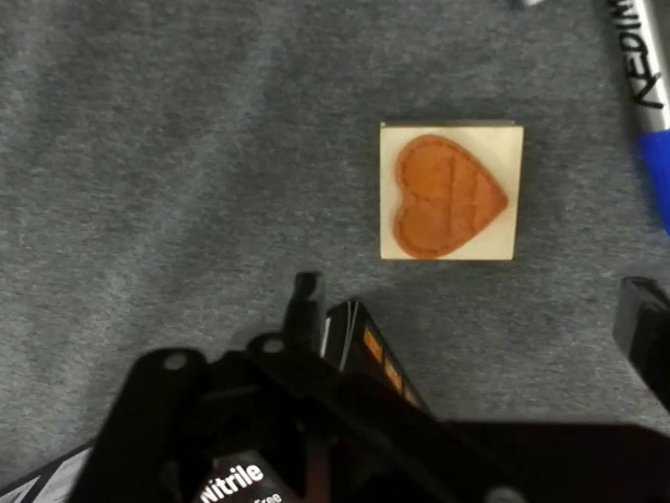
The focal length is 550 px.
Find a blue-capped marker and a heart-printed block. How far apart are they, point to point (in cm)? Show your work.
Blue-capped marker: at (668, 144), depth ≈ 20.4 cm
Heart-printed block: at (455, 198), depth ≈ 20.4 cm
Gap across the image ≈ 8.1 cm
Depth gap = 20.4 - 20.4 = 0.0 cm
Straight-line distance = √(gap across the image² + depth gap²) = √(8.1² + 0.0²) = 8.1 cm
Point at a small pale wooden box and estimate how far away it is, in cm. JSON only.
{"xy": [491, 138], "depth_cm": 20.1}
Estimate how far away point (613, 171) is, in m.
0.221
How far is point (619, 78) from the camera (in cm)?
20.8
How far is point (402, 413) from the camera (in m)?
0.088
